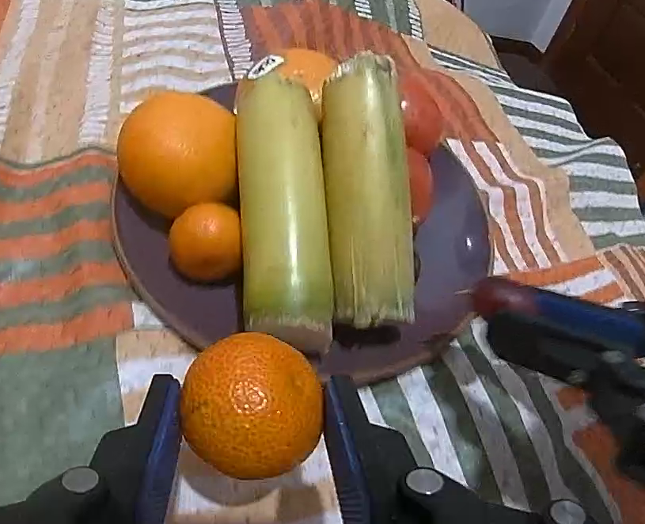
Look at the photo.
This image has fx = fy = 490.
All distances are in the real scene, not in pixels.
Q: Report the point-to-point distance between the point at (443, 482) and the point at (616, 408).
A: 0.064 m
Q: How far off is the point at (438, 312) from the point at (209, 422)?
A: 0.142 m
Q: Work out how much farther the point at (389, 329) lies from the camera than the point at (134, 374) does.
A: 0.041 m
